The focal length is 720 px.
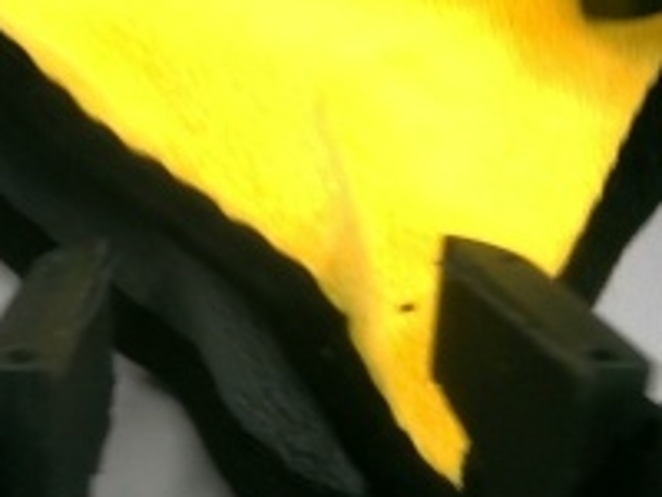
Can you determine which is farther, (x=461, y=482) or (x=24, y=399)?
(x=461, y=482)

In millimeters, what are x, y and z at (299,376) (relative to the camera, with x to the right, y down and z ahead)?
(-5, 20, 111)

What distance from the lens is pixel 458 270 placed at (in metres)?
0.09

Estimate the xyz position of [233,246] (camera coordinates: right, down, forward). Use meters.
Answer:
(-0.016, 0.000, 0.114)

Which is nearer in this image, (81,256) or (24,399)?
(24,399)

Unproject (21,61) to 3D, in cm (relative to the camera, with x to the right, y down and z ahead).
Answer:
(-5.2, -3.2, 11.4)

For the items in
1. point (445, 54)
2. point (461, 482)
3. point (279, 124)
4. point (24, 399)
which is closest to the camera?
point (24, 399)

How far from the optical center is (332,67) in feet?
0.56

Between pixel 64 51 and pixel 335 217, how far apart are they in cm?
6.6

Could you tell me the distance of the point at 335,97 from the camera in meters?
0.17

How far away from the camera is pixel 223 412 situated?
112 mm

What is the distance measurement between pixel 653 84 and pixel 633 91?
16 millimetres

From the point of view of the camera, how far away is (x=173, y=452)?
0.405 ft

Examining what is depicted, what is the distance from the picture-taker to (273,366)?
0.11 meters

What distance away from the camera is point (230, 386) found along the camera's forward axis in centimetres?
11.1

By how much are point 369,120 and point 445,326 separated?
0.269 ft

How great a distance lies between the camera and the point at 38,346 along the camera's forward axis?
6.6cm

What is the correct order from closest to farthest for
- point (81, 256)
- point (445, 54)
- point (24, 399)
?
point (24, 399) < point (81, 256) < point (445, 54)

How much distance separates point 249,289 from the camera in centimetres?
11.2

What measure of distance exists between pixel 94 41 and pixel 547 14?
11.5 cm

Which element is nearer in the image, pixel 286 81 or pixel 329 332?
pixel 329 332

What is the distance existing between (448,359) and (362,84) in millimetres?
95

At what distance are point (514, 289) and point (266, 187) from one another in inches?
2.89
